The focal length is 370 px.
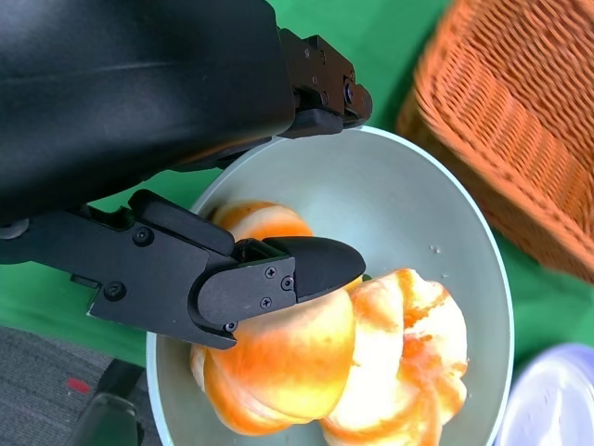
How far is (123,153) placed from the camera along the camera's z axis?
67 millimetres

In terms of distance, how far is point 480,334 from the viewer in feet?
0.72

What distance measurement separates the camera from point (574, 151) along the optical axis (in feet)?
1.19

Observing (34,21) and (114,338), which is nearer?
(34,21)

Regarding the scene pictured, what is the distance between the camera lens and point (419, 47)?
0.32 metres

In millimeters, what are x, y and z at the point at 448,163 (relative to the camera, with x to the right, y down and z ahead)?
(108, -44, 268)

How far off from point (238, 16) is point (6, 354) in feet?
3.14

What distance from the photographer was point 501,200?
26.5 centimetres

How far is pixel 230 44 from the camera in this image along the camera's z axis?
0.08 m

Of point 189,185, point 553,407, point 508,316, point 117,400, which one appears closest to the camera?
point 508,316

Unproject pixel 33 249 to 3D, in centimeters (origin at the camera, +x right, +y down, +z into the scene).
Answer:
(-6.1, 0.6, 8.1)

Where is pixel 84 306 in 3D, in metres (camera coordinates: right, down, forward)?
(-0.132, 0.050, 0.217)

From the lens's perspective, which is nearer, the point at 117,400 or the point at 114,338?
the point at 114,338

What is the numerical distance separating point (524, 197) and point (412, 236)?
7.5 centimetres

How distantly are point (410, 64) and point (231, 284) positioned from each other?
0.29 metres

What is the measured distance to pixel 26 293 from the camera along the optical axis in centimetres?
20.7

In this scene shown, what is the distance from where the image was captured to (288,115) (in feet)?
0.32

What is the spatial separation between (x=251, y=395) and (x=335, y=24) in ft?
0.92

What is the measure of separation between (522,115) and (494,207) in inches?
4.68

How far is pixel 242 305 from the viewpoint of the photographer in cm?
11.3

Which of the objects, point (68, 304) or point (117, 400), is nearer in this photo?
point (68, 304)

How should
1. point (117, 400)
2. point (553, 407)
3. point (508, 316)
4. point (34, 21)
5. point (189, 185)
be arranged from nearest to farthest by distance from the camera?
point (34, 21), point (508, 316), point (189, 185), point (553, 407), point (117, 400)

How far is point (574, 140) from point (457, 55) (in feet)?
0.51
